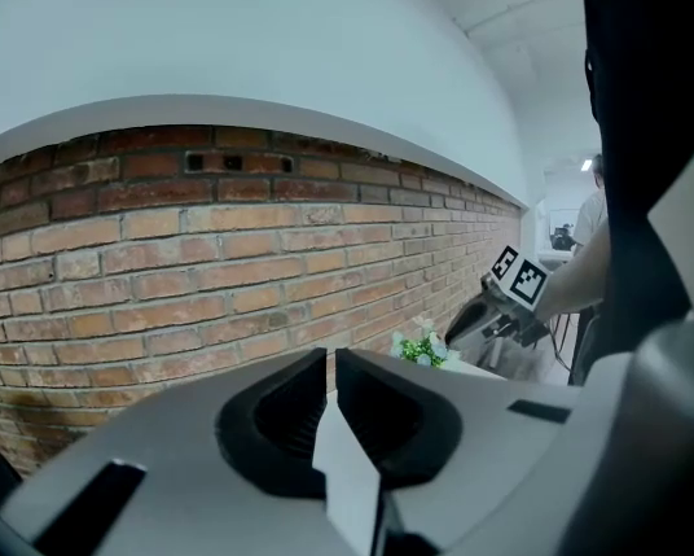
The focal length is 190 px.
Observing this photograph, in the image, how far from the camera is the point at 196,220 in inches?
11.75

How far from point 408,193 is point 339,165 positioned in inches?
11.55

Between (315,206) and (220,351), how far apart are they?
1.310ft

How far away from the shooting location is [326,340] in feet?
1.725

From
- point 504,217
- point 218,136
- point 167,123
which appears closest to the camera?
point 167,123

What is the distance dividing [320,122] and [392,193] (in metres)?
0.352

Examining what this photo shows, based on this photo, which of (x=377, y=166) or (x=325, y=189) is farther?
(x=377, y=166)

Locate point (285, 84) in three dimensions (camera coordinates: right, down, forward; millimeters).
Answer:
(-93, -314, 219)

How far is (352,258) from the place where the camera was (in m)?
0.535

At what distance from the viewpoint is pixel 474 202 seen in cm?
100.7

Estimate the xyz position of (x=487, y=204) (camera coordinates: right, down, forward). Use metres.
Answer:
(0.989, -0.484, 1.162)

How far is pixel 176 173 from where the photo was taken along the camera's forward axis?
10.05 inches

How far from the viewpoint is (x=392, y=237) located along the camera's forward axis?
62.0 cm

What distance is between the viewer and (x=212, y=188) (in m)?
0.304

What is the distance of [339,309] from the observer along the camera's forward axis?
0.534 meters

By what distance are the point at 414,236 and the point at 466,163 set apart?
1.144ft

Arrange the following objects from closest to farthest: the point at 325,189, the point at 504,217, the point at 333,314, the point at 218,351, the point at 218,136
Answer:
the point at 218,136 < the point at 218,351 < the point at 325,189 < the point at 333,314 < the point at 504,217

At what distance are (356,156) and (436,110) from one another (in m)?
0.322

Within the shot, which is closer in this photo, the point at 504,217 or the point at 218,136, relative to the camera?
the point at 218,136

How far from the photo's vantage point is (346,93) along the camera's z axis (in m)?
0.285

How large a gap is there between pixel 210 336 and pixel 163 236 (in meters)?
0.223

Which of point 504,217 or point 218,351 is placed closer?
point 218,351

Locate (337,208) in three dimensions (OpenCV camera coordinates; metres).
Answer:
(-0.023, -0.180, 0.480)
